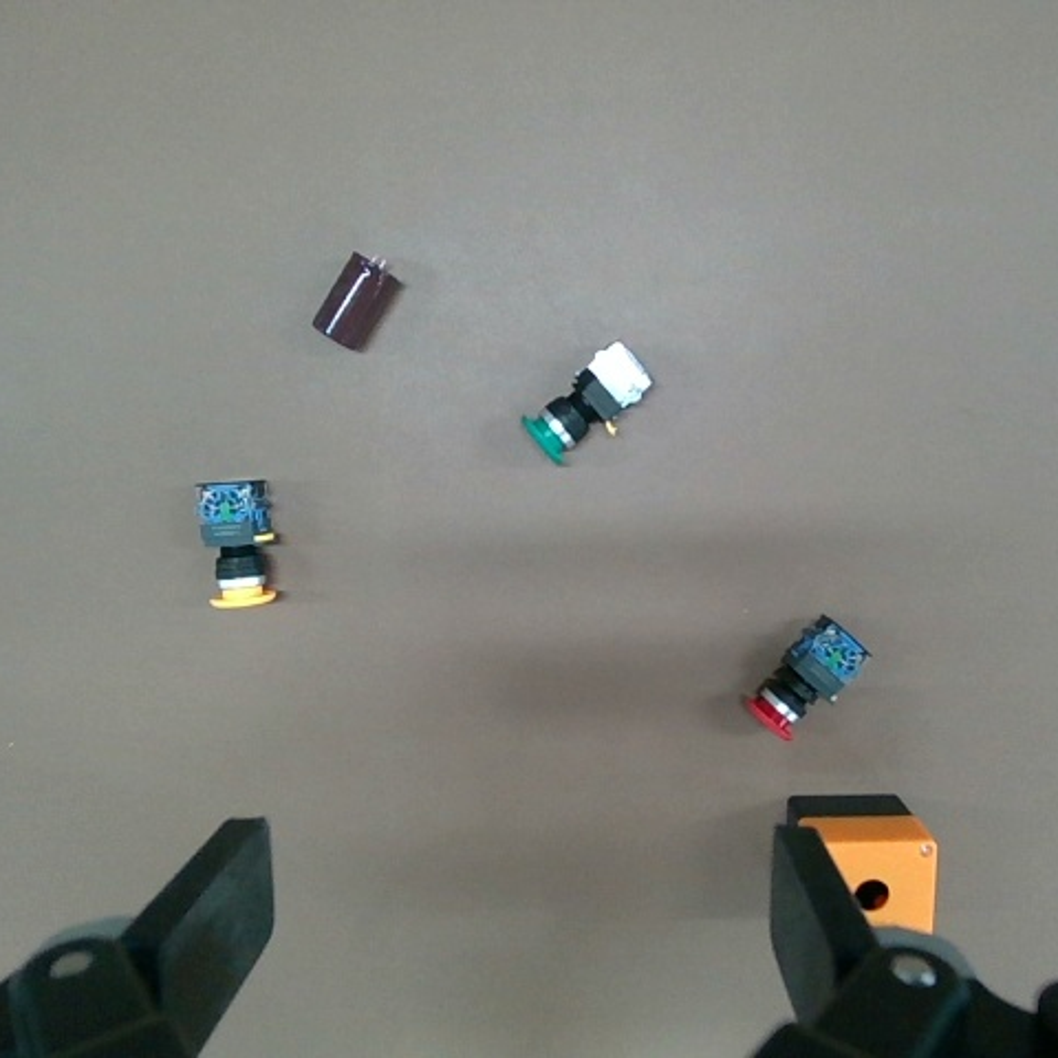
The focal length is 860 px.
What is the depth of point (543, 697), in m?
0.565
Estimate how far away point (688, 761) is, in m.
0.571
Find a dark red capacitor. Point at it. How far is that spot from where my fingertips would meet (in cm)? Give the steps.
Where the fingertips would meet: pixel (529, 843), depth ≈ 16.4 cm
Dark red capacitor: pixel (351, 309), depth ≈ 50.2 cm
Forward = object depth - fingertip depth = 50.2 - 16.4 = 33.8 cm
Right of the fingertips ≈ -12.7 cm
Down from the fingertips ≈ -19.1 cm
Distance = √(forward² + right² + down²) = √(33.8² + (-12.7)² + (-19.1)²) = 40.8 cm
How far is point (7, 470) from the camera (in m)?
0.544
